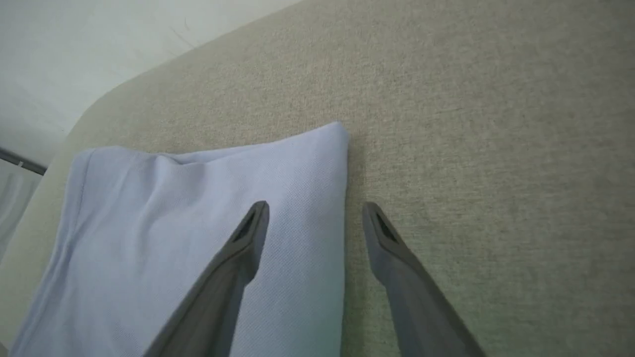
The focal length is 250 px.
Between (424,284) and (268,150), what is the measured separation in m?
0.12

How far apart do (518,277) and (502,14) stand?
17.4 centimetres

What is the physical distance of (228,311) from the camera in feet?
0.21

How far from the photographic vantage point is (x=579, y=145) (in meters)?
0.11

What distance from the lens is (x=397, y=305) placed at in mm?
71

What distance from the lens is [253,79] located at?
0.808ft

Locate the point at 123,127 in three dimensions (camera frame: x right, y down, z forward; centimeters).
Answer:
(-26.4, -6.9, 32.8)

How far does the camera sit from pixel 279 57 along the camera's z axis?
0.25 metres

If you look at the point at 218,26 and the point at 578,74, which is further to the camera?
the point at 218,26

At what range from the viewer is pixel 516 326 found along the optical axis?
0.328 feet

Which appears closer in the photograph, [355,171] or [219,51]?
[355,171]

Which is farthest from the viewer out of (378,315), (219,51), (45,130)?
(45,130)

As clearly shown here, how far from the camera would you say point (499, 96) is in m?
0.14

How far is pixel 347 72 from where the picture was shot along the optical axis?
0.20 m

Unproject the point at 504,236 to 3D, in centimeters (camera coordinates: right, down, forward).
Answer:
(8.8, 2.8, 11.2)

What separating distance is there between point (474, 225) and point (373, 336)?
0.07 m

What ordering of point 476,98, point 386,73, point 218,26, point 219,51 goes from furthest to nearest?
point 218,26
point 219,51
point 386,73
point 476,98

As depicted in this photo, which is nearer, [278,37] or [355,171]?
[355,171]

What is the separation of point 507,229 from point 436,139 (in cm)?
5.9

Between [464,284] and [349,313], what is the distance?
0.06m

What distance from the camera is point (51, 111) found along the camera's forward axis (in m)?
0.81

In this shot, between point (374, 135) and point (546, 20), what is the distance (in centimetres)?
13.4

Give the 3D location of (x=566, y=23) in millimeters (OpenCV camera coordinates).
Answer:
(157, -97, 143)
